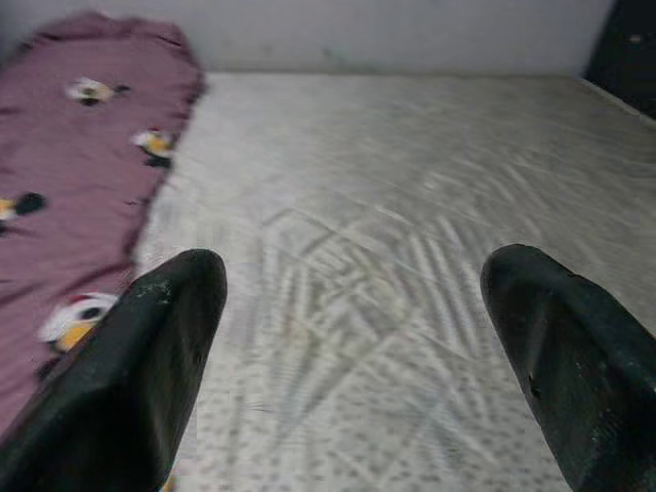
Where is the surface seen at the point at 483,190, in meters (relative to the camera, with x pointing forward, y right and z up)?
(0.792, 0.288, 0.110)

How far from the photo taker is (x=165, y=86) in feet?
3.21

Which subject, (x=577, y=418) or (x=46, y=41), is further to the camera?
(x=46, y=41)

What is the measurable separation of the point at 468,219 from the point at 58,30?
42.95 inches

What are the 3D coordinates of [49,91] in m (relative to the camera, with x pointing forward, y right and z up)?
(0.910, -0.620, 0.345)

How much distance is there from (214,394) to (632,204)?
81.4 centimetres

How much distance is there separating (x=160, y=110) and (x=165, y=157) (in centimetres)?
17.8

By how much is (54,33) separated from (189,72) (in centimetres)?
34.9

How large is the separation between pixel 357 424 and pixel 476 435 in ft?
0.40

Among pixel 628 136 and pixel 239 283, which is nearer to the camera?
pixel 239 283

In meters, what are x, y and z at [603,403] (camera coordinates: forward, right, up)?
(0.063, 0.041, -0.023)

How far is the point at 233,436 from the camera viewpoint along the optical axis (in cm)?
41.8

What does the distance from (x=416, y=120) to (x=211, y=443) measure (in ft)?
2.77

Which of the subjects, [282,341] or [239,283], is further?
[239,283]

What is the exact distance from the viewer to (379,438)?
42.2 centimetres

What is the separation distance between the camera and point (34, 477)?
0.166ft

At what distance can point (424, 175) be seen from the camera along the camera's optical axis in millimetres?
818

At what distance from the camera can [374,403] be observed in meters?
0.45

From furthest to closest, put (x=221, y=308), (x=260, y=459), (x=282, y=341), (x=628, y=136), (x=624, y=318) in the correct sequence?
(x=628, y=136) > (x=282, y=341) > (x=260, y=459) > (x=221, y=308) > (x=624, y=318)

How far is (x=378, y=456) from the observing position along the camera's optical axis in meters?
0.41

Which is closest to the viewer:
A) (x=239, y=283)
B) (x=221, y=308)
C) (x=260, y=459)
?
(x=221, y=308)

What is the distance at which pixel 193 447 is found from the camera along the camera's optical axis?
1.337 feet

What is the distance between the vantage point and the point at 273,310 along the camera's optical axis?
54.2 centimetres
